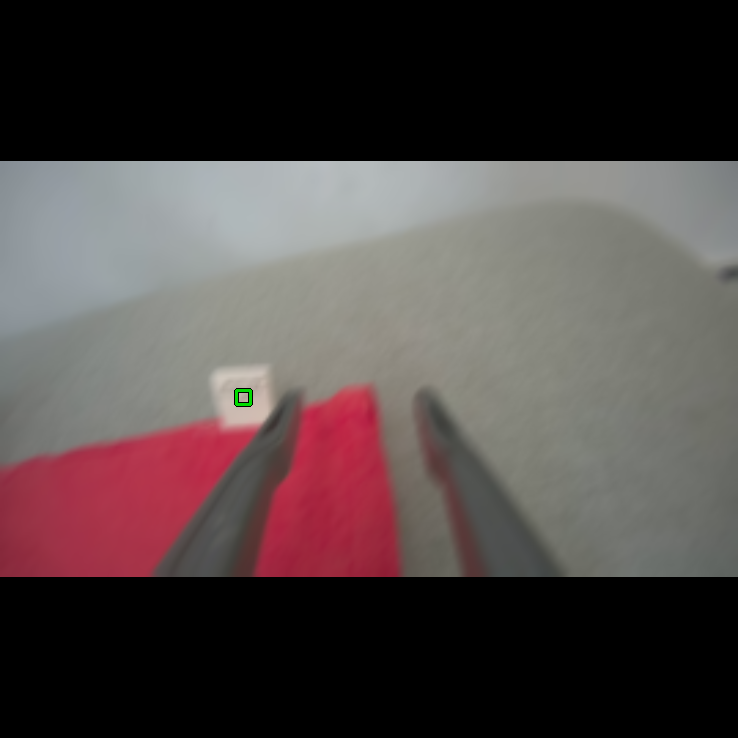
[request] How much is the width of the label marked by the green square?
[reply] 2.4 cm
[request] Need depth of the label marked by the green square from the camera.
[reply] 13.0 cm
